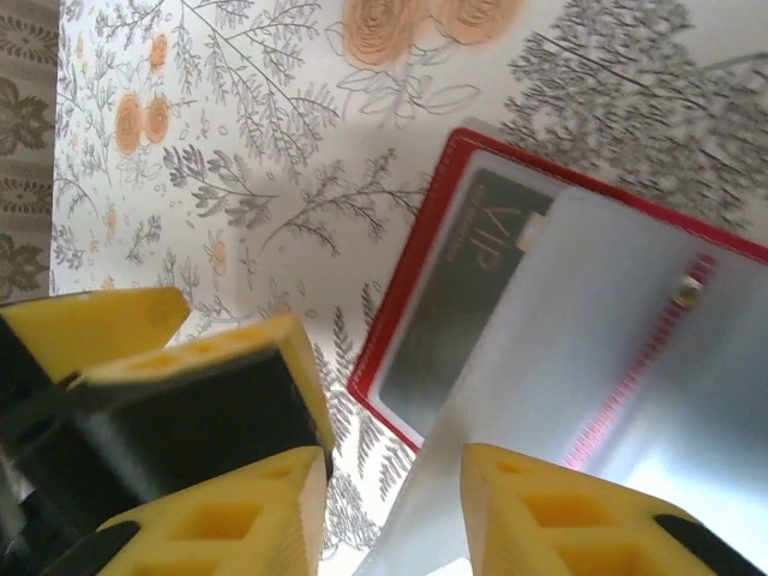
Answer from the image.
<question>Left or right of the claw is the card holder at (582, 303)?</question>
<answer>right</answer>
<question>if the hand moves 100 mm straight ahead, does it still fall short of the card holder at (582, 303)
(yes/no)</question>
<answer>no</answer>
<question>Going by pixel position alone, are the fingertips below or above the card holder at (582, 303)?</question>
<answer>below</answer>
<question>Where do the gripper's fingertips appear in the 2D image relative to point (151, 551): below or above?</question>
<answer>above</answer>
